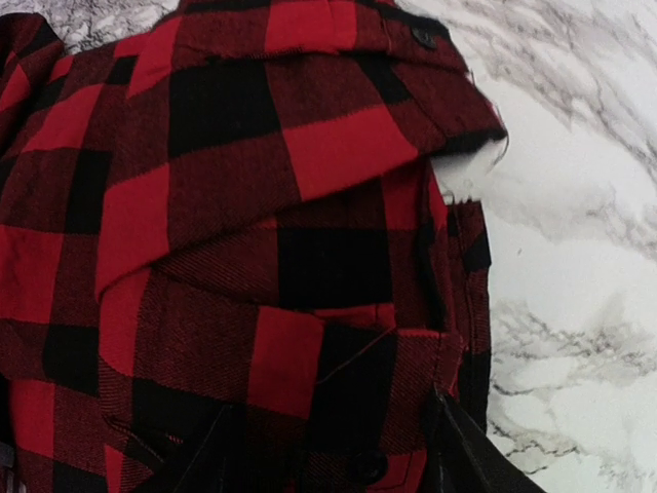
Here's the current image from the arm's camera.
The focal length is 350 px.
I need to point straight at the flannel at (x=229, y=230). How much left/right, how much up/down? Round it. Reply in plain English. Slide 1 in to the left and 2 in up.
